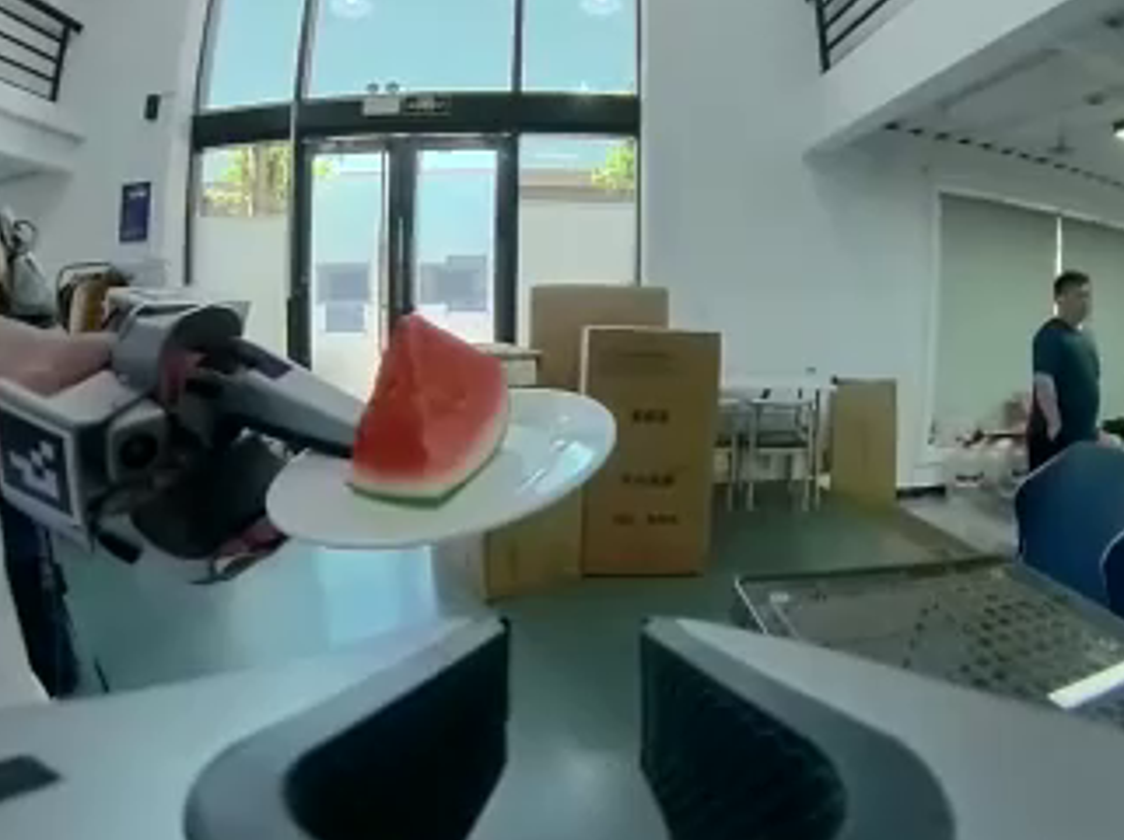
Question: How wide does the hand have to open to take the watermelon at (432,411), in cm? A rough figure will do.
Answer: 5 centimeters

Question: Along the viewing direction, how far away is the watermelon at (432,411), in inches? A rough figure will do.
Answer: 8 inches

